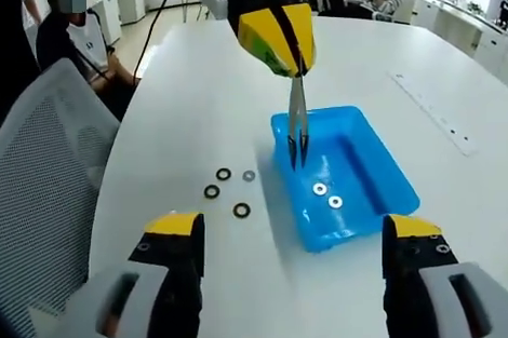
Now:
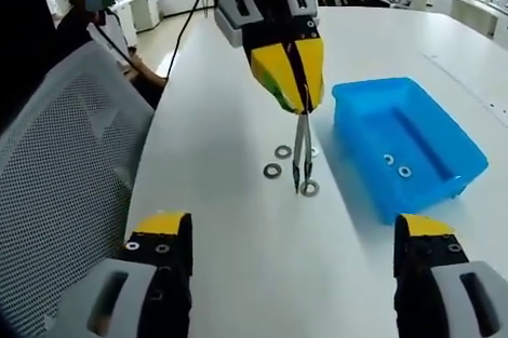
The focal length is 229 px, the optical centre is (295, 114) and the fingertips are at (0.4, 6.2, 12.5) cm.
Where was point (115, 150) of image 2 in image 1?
[84, 163]
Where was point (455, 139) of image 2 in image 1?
[390, 174]
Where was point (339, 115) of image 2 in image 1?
[277, 144]
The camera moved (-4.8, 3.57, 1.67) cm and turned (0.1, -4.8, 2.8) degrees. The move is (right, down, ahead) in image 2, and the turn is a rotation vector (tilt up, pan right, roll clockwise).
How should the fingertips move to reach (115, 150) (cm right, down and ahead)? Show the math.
In image 1: (84, 163)
Lens distortion: too large to triangulate
Estimated depth ≈ 23.1 cm
Right of the camera ≈ -23.8 cm
Down from the camera ≈ 4.7 cm
Offset = (right, down, depth) - fingertips = (-23.8, 4.7, 23.1) - (0.4, 6.2, 12.5) = (-24.2, -1.5, 10.6) cm
If I closed now, would that point be between the fingertips? no
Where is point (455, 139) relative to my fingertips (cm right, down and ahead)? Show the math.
In image 1: (390, 174)
Lens distortion: too large to triangulate
Estimated depth ≈ 21.1 cm
Right of the camera ≈ 18.0 cm
Down from the camera ≈ 2.8 cm
Offset = (right, down, depth) - fingertips = (18.0, 2.8, 21.1) - (0.4, 6.2, 12.5) = (17.6, -3.4, 8.6) cm
If I closed now, would that point be between the fingertips? no
